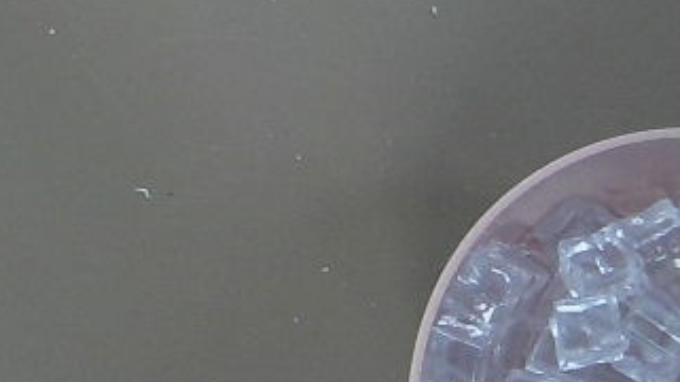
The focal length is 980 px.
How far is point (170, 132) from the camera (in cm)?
44.0
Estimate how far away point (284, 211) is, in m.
0.430
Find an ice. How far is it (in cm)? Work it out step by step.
Pixel: (585, 323)
Endpoints: (581, 297), (594, 364)
Apparent span = √((594 − 581)² + (364 − 297)²) = 68 px
Physical span ≈ 2.4 cm
Distance = focal length × physical span / apparent span = 980 × 2.4 / 68 = 34.6 cm
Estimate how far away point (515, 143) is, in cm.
43.5
